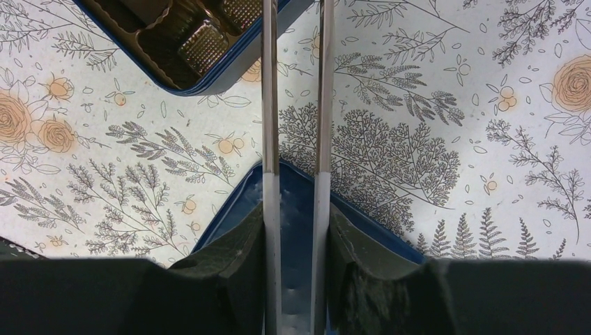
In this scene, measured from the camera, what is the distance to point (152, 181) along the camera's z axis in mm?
249

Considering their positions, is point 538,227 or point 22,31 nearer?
point 22,31

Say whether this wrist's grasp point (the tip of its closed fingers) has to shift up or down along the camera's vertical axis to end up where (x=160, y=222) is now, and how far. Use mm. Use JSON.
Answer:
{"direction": "down", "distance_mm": 26}

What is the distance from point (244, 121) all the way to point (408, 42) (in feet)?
0.436

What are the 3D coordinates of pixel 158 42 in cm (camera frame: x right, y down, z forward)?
(-8.8, -8.0, 18.8)

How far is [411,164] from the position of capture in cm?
23.7

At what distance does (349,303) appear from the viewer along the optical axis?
7.0 cm

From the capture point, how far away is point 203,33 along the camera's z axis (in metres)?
0.214

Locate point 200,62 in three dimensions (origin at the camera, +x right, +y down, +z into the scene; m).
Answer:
(-0.072, -0.079, 0.219)

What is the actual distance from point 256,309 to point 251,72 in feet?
0.571

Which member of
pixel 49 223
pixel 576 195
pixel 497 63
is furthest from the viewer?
pixel 49 223

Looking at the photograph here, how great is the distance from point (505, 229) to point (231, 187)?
230 mm

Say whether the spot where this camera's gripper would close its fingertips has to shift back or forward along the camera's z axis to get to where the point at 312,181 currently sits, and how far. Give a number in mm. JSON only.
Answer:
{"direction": "forward", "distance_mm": 89}

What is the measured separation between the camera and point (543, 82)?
0.713 feet

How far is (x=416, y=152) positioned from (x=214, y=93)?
0.521 feet

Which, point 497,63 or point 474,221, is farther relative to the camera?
point 474,221

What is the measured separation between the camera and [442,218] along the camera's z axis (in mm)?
248

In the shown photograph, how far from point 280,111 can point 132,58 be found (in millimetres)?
102

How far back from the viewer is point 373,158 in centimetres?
23.7

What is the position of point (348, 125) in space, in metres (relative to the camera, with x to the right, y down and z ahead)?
(0.039, -0.035, 0.231)

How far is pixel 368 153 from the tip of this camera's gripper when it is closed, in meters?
0.108

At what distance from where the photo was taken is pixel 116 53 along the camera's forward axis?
0.224 m

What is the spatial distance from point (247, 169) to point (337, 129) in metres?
0.078

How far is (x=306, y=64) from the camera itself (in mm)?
221

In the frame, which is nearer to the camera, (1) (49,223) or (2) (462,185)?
(2) (462,185)

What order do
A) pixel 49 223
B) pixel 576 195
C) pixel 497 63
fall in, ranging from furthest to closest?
pixel 49 223, pixel 576 195, pixel 497 63

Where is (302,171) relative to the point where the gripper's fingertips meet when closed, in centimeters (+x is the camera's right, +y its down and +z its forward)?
(0.4, -1.8, 9.0)
